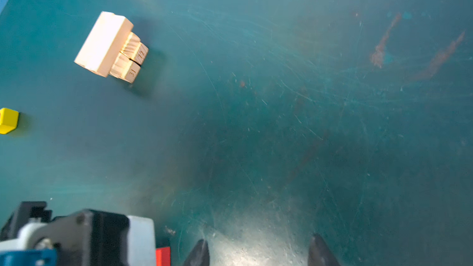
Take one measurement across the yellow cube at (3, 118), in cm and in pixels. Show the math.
True size ≈ 4.0 cm
Edges: (1, 133), (6, 108)
Apparent size = √((6 − 1)² + (133 − 108)²) = 25 px
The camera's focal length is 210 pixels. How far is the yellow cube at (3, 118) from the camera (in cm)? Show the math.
Distance = focal length × true size ÷ apparent size = 210 × 4.0 ÷ 25 = 33.6 cm
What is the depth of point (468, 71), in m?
0.173
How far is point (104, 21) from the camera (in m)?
0.278
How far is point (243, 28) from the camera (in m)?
0.259
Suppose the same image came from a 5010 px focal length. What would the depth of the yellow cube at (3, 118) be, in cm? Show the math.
Distance = focal length × true size ÷ apparent size = 5010 × 4.0 ÷ 25 = 801.6 cm
